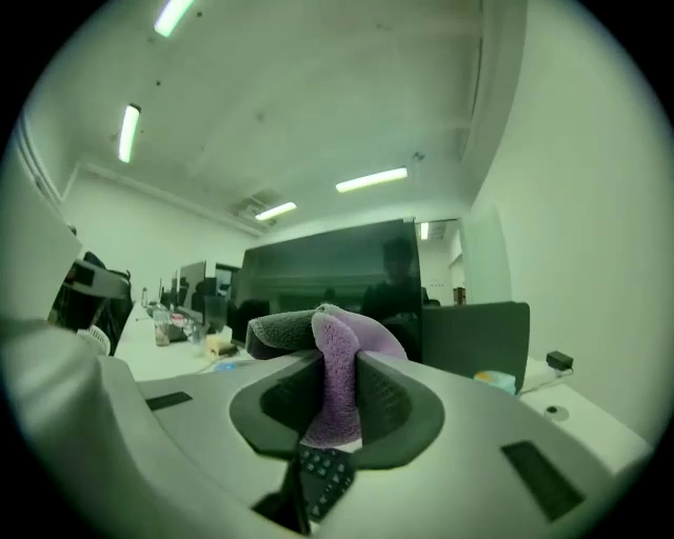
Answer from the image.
Is the spot at pixel x=209, y=245 located more distant from the camera compared to the spot at pixel x=216, y=174? Write 1 for yes and 0 for no.
Answer:
1
Tell me the distance from the viewpoint to the spot at pixel x=470, y=306. Measure in centimeters.
Answer:
Somewhere near 33 cm.
How far off is the spot at pixel x=472, y=292 from whoever took this picture, in centimeters?
Answer:
About 231 cm.
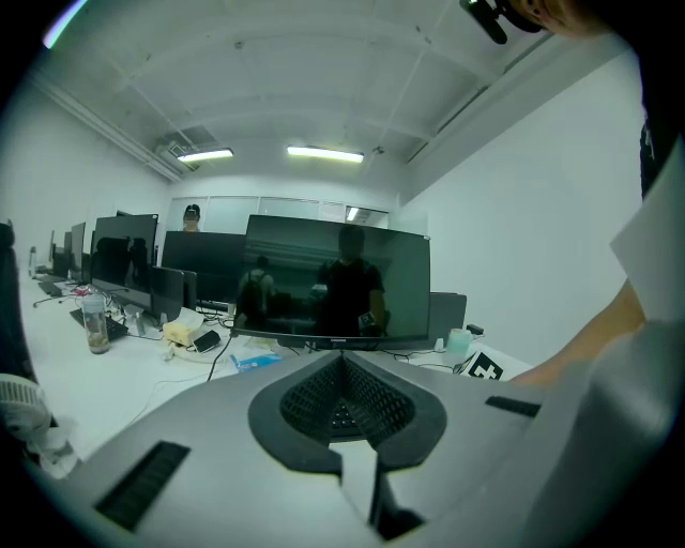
Is the spot at pixel x=430, y=155 located more distant from the camera compared to the spot at pixel x=317, y=277? Write 1 for yes and 0 for no.
Answer:
1
Tell me the distance from the viewpoint to the spot at pixel x=380, y=404. Measure in centimeters.
Answer:
Somewhere near 7 cm.
How far off is the spot at pixel x=347, y=368 from whoever took this picture, in centimeters?
Answer:
About 10 cm.
